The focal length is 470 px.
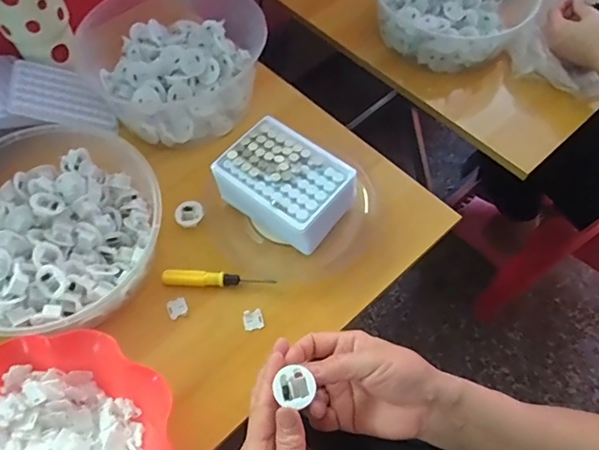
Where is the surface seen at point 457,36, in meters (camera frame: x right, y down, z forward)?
(0.218, -0.260, 0.679)

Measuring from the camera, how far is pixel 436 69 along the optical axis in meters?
0.727

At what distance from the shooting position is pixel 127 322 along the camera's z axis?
0.481 meters

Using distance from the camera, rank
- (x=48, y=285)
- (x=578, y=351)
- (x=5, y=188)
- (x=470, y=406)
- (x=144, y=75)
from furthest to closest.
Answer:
(x=578, y=351) → (x=144, y=75) → (x=5, y=188) → (x=48, y=285) → (x=470, y=406)

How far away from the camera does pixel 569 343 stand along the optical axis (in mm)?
1077

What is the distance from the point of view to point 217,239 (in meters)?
0.542

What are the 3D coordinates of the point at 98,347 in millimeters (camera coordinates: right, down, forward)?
(-180, 110, 406)

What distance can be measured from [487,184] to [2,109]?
33.24 inches

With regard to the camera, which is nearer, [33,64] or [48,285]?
[48,285]

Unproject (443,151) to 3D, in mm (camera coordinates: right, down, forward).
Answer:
(393, -199, 1324)

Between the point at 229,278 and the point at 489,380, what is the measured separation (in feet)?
2.543

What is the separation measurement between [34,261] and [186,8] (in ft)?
1.619

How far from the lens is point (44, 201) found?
0.483m

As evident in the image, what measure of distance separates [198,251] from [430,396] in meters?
0.297

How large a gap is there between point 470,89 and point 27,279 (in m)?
0.673

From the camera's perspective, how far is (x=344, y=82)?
2.848 feet

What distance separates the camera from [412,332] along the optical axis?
1.081 meters

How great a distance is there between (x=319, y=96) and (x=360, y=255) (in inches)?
17.92

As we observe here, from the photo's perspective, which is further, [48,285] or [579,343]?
[579,343]

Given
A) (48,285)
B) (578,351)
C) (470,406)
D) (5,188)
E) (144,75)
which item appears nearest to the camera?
(470,406)

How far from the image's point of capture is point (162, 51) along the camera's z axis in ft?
2.036

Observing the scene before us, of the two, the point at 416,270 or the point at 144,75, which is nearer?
the point at 144,75

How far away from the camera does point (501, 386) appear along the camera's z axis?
102.7 cm
